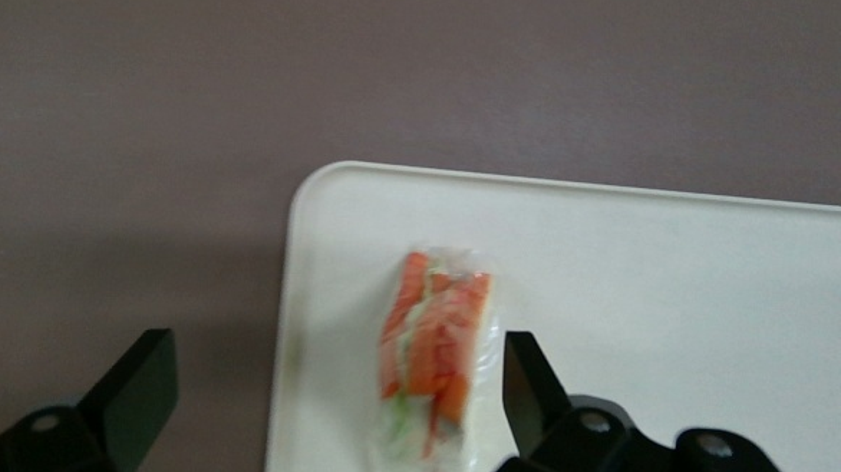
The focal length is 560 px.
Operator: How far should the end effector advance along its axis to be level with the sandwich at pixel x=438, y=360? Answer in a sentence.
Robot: The remaining forward travel before the fingers are even with the sandwich at pixel x=438, y=360 is 7.8 cm.
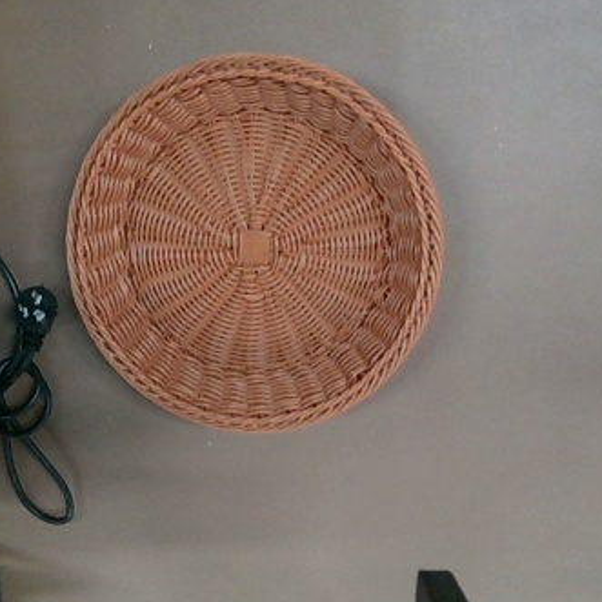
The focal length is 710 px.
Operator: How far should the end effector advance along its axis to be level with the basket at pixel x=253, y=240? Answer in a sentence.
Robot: The remaining forward travel before the fingers are even with the basket at pixel x=253, y=240 is 43.5 cm.
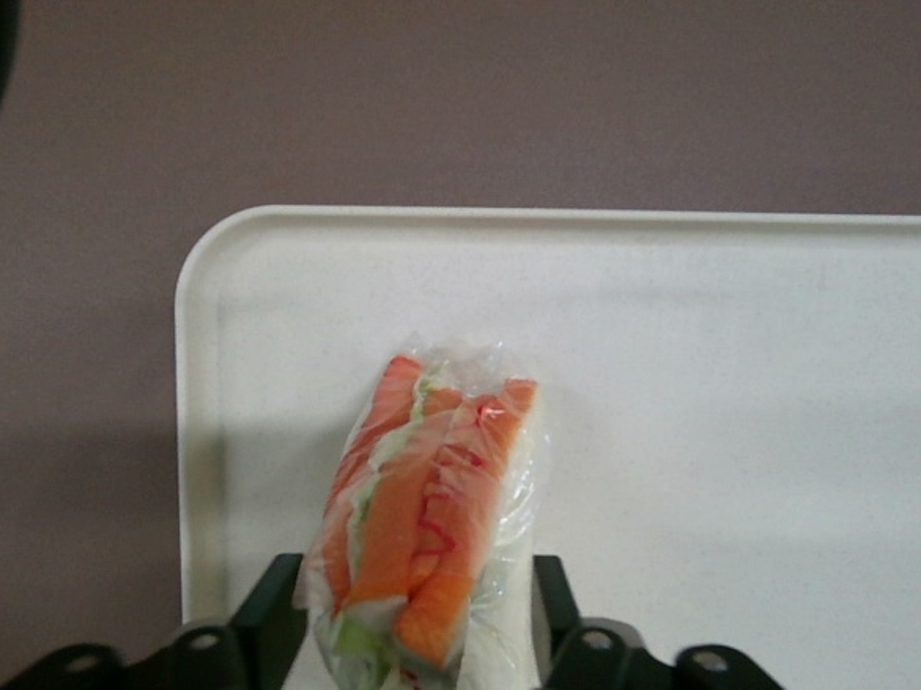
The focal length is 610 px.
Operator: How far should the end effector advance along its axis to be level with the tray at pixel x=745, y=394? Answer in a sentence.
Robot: The remaining forward travel before the fingers are even with the tray at pixel x=745, y=394 is 7.1 cm.
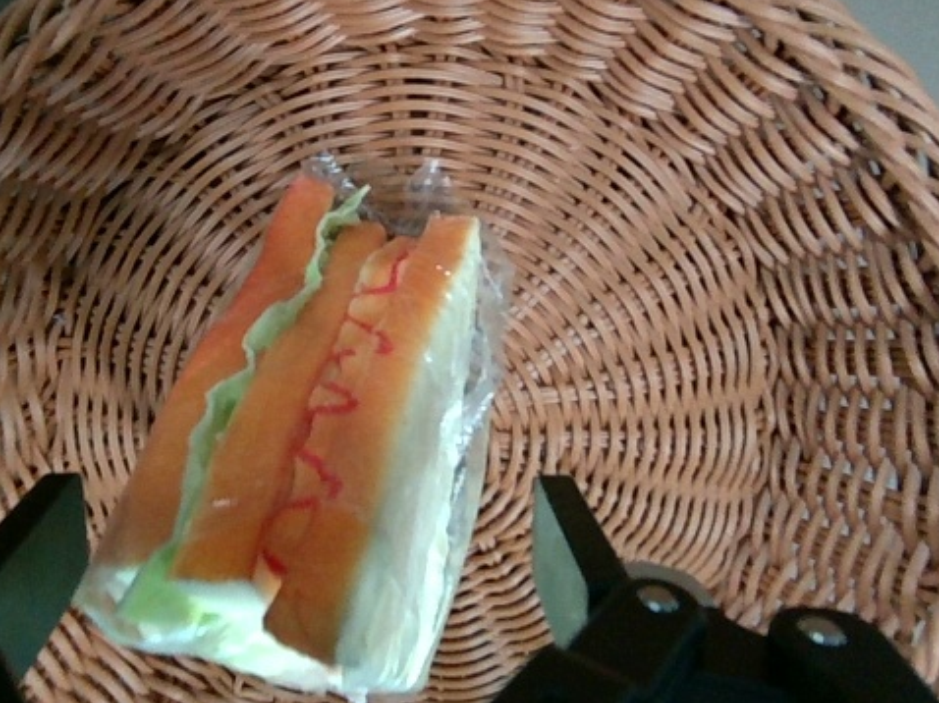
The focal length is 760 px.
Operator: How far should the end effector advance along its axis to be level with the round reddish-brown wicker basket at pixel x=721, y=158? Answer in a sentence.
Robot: The remaining forward travel before the fingers are even with the round reddish-brown wicker basket at pixel x=721, y=158 is 5.3 cm.
